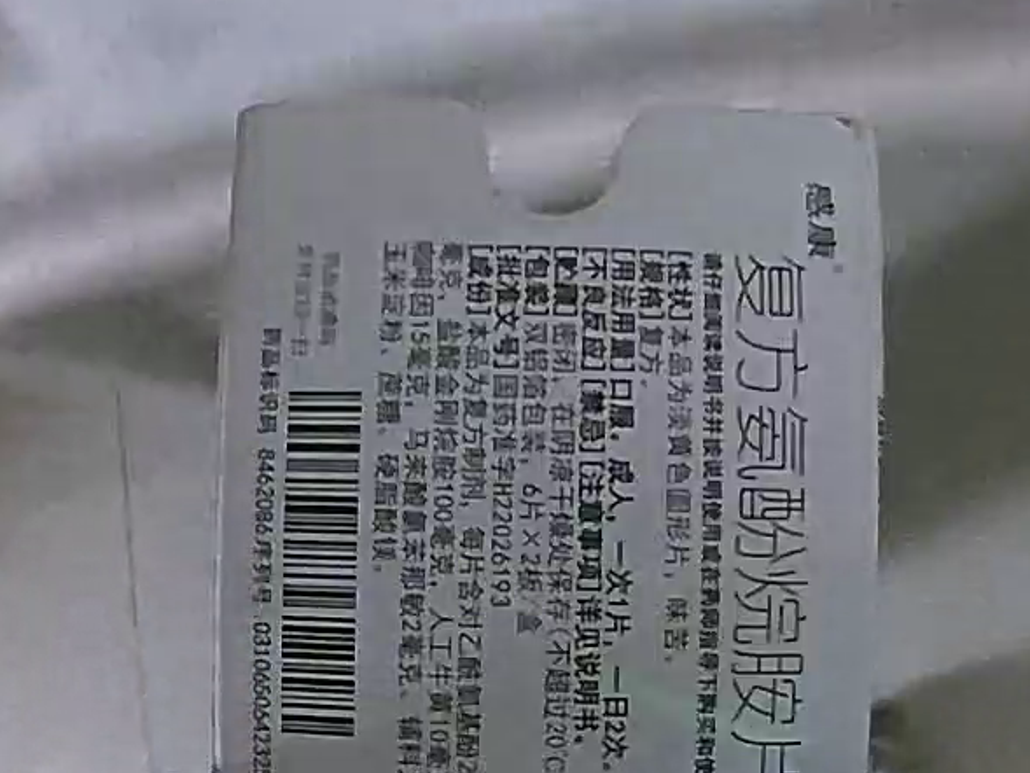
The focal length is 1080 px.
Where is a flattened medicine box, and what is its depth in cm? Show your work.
Position in the image: (544, 695)
Edges: (215, 699), (867, 717)
Apparent size = √((867 - 215)² + (717 - 699)²) = 652 px
Actual size ≈ 7.5 cm
Depth = focal length · actual size / apparent size = 1080 · 7.5 / 652 = 12.4 cm
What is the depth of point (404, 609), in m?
0.118
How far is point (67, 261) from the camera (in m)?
0.274
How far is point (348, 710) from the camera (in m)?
0.118
